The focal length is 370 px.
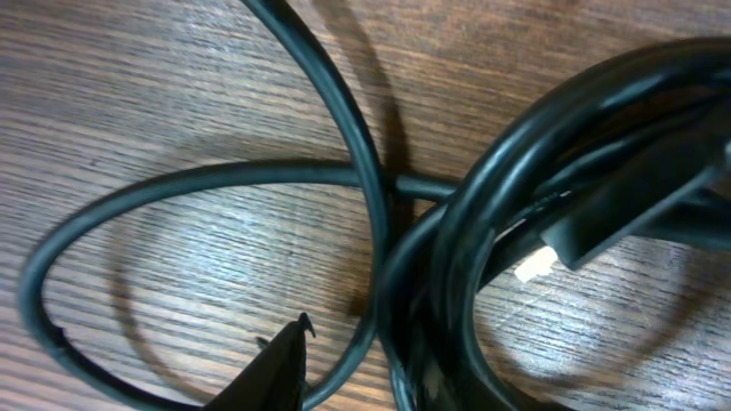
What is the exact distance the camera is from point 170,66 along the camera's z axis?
87 millimetres

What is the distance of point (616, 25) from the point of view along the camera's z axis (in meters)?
0.071

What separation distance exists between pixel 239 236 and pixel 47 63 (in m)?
0.064

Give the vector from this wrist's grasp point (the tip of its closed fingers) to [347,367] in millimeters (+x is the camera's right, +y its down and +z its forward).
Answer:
(-4, 11, 10)

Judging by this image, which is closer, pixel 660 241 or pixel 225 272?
pixel 660 241

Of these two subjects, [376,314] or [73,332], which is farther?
[73,332]

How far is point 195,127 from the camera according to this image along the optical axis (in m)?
0.091

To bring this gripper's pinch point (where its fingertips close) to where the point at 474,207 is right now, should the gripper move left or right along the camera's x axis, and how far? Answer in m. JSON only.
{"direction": "right", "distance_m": 0.021}

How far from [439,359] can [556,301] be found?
0.129 ft

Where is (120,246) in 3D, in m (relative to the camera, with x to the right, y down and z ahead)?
(-0.071, 0.012, 0.108)

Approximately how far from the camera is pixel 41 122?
0.098 meters

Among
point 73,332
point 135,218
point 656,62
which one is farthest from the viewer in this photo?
point 73,332

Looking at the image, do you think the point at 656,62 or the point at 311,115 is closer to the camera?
the point at 656,62

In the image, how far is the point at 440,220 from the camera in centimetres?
7.5

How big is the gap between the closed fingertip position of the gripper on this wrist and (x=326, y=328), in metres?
0.016

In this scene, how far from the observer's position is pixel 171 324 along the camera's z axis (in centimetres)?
11.6

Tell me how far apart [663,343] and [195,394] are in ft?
0.458

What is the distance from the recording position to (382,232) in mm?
85

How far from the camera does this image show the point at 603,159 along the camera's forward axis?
64 mm

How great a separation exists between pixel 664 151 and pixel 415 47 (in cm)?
4.8

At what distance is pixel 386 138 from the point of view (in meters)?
0.085

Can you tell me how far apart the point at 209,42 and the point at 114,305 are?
88 mm

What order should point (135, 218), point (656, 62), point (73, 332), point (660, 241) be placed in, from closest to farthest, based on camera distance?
point (656, 62) → point (660, 241) → point (135, 218) → point (73, 332)

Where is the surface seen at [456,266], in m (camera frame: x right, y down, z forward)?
(0.019, 0.012, 0.073)

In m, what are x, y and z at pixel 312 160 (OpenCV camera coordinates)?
(-0.012, -0.011, 0.089)

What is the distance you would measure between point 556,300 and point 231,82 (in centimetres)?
9.6

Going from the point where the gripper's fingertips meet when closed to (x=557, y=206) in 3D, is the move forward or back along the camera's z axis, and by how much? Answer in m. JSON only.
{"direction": "back", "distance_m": 0.027}
